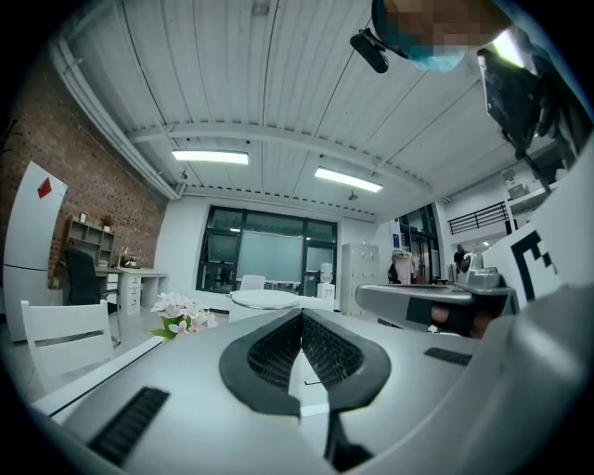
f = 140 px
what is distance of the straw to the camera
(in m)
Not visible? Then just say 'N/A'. N/A
